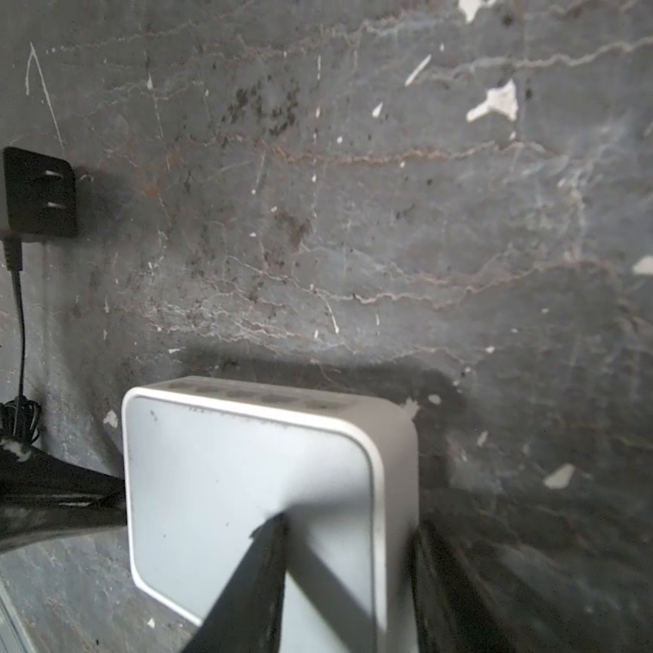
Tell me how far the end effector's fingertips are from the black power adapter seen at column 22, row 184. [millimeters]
196 mm.
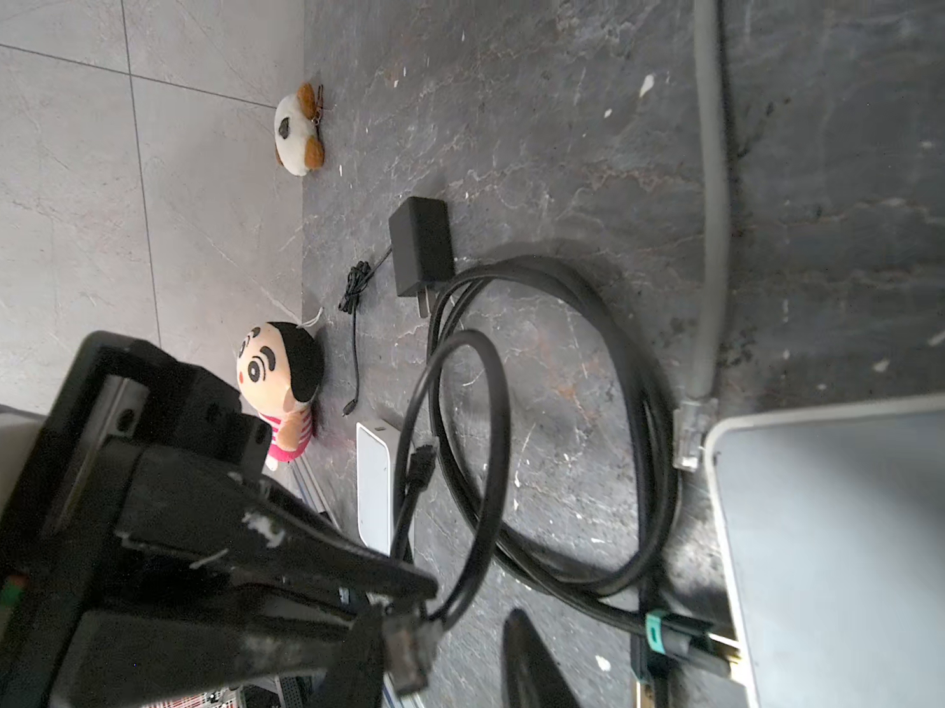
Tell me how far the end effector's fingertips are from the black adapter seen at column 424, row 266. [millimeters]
197 mm.
